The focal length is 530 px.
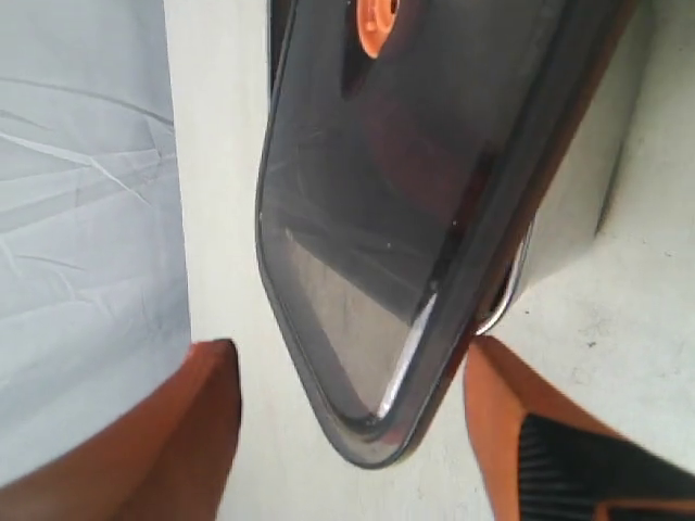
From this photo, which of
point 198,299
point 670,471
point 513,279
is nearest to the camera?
point 670,471

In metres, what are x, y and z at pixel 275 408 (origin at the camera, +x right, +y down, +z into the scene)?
(-0.063, 0.153, 0.474)

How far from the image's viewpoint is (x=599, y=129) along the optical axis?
172mm

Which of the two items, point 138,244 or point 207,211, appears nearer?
point 207,211

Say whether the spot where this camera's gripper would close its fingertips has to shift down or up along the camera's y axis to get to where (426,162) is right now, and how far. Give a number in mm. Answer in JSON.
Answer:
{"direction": "up", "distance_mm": 50}

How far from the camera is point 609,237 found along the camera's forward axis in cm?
18.9

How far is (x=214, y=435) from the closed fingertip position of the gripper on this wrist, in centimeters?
3.3

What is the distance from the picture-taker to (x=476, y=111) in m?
0.118

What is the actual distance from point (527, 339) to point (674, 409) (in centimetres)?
5.9

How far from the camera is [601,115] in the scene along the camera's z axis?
171mm

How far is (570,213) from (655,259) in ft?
0.112

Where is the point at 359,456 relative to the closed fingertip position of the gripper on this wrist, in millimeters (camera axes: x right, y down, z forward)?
(2, 33, 39)

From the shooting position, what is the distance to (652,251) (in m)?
0.178

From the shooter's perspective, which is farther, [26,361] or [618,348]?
[26,361]

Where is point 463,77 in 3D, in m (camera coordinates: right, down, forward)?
(0.027, -0.036, 0.122)

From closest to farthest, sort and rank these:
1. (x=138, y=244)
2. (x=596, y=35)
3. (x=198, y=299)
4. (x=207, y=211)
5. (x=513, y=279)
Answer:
(x=596, y=35) < (x=513, y=279) < (x=207, y=211) < (x=198, y=299) < (x=138, y=244)

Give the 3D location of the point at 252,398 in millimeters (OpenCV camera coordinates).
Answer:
(-90, 157, 516)

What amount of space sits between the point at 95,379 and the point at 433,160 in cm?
66.5

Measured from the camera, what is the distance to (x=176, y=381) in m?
0.095

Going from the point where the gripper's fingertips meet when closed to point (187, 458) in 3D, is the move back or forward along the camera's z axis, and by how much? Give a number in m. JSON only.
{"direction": "back", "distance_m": 0.034}

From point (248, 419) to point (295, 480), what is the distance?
9.6 centimetres

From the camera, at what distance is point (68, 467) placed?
0.230 ft

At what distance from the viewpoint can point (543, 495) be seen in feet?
0.256

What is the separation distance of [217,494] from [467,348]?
0.060 m

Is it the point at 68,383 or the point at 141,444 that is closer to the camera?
the point at 141,444

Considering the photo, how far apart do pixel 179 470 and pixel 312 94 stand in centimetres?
13.7

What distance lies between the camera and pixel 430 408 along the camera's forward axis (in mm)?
133
